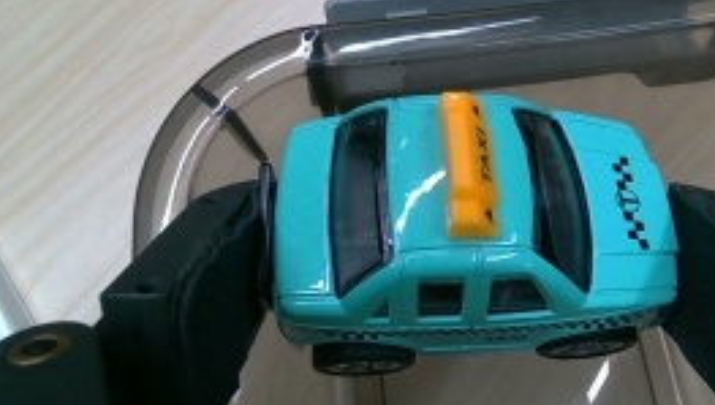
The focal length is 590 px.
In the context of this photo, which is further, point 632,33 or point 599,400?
point 599,400

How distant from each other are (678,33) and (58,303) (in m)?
0.237

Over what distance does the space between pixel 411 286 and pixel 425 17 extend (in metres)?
0.063

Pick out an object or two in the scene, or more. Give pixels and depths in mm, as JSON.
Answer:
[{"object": "turquoise toy taxi", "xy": [466, 229], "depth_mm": 76}]

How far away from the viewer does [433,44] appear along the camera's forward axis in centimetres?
11.7

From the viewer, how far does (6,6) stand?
0.937 feet

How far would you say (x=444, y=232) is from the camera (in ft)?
0.255

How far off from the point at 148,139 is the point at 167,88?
0.025 meters

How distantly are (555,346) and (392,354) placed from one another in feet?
0.081

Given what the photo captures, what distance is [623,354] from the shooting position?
0.216 metres

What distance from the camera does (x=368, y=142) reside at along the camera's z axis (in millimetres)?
89

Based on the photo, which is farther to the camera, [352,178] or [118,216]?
[118,216]

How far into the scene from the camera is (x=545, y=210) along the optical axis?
83 mm

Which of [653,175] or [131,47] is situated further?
[131,47]

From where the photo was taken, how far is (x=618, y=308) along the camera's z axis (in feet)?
0.264

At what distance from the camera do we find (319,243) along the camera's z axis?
84mm

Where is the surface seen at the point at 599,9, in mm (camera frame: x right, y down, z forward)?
(49, -39, 113)

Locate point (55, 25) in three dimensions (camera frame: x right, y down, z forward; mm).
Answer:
(-136, -80, 280)
